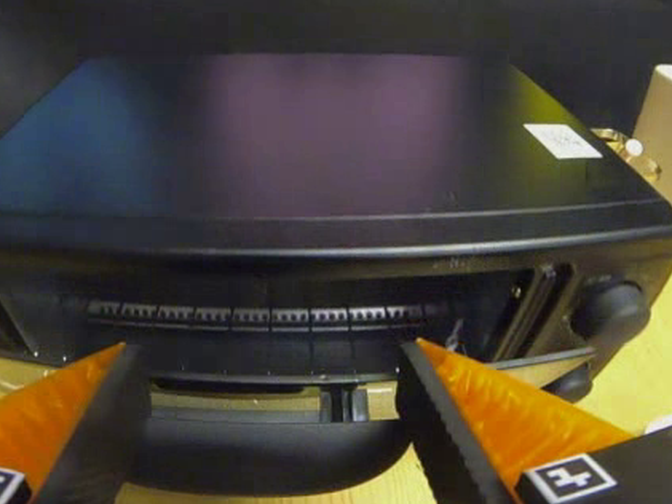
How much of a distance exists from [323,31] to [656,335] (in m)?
0.547

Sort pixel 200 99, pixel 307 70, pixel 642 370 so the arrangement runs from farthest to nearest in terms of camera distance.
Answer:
pixel 642 370 → pixel 307 70 → pixel 200 99

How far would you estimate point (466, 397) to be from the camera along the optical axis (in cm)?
12.6

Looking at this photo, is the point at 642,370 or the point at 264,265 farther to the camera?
the point at 642,370

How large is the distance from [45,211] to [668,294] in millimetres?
486

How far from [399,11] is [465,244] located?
552 mm

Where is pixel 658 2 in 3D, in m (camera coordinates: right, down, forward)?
(0.585, -0.445, 0.681)

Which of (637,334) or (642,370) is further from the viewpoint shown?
(642,370)

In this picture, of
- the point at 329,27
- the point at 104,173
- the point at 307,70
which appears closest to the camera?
the point at 104,173

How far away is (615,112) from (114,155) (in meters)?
0.869

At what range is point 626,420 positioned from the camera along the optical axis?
0.313 m

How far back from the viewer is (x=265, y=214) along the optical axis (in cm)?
18.8

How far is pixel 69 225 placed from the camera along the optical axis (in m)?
0.174

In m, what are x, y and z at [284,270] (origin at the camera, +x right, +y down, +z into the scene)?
(-0.017, 0.007, 0.177)

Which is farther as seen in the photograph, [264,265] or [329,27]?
[329,27]

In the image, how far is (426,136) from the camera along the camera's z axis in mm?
244

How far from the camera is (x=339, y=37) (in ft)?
2.016

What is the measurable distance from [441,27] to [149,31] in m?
0.387

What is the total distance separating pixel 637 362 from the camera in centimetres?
35.5

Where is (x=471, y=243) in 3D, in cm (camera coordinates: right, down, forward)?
(4.8, -0.2, 18.1)

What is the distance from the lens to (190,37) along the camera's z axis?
57.3 cm

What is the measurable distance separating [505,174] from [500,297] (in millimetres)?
71

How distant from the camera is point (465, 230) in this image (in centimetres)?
18.6
